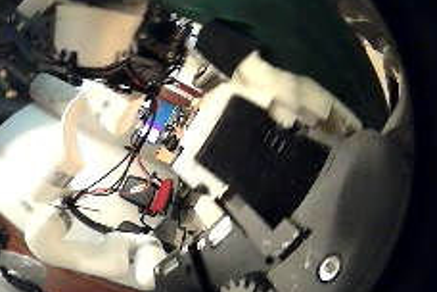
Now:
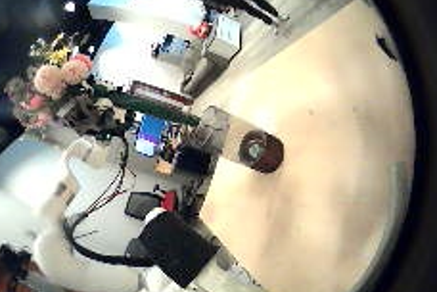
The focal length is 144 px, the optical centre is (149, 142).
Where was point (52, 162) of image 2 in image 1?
[55, 136]
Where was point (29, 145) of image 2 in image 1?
[35, 116]
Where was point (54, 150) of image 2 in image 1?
[60, 125]
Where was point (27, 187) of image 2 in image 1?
[28, 158]
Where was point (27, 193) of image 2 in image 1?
[27, 164]
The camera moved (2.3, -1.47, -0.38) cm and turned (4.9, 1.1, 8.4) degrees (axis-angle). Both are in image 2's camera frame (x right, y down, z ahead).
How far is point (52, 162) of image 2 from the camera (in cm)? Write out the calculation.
Same point in image 1: (55, 136)
Lens distortion: too large to triangulate
Depth ≈ 225.1 cm
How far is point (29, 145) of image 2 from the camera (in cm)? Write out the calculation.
Same point in image 1: (35, 116)
Lens distortion: too large to triangulate
Depth ≈ 236.9 cm
